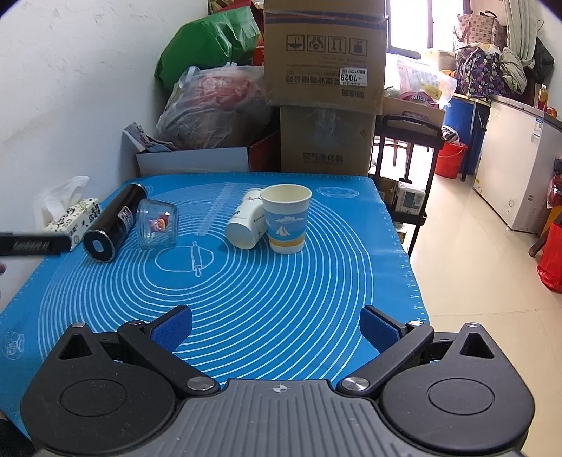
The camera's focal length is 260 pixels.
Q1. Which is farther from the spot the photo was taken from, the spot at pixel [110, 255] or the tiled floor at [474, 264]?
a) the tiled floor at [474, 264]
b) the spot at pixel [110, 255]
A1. a) the tiled floor at [474, 264]

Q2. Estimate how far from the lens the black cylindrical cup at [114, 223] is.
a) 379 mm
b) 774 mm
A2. a) 379 mm

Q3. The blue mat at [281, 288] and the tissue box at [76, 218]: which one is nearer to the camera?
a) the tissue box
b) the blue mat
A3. b) the blue mat

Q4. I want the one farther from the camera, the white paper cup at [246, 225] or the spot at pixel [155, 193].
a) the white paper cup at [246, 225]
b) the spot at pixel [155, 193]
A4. b) the spot at pixel [155, 193]

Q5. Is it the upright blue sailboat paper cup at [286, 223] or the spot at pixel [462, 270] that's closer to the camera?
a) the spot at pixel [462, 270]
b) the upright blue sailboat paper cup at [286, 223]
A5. b) the upright blue sailboat paper cup at [286, 223]

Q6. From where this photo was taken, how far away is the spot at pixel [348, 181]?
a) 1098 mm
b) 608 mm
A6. b) 608 mm

